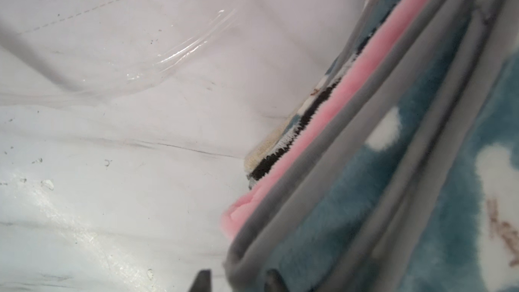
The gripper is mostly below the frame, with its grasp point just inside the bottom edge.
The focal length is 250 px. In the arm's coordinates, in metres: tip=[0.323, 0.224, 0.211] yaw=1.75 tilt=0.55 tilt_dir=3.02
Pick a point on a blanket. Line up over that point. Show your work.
Blanket: pixel (472, 160)
Spot straight below the gripper: (237, 283)
Offset right in the picture ~ 0.094 m
Offset up in the picture ~ 0.044 m
Picture right, in the arm's axes = (cos(yaw), sin(yaw)) = (cos(1.75), sin(1.75)) = (-0.178, 0.984)
Picture up, in the arm's axes = (-sin(yaw), cos(yaw)) = (-0.984, -0.178)
Move = offset right * picture right + offset up * picture up = 0.094 * (-0.178, 0.984) + 0.044 * (-0.984, -0.178) = (-0.060, 0.085) m
Goal = tip + move = (0.323, 0.224) + (-0.060, 0.085) = (0.263, 0.309) m
Length of the move = sqrt((-0.060)**2 + 0.085**2) = 0.104 m
Lined up before the move (within 0.02 m)? 0.104 >= 0.02, so no
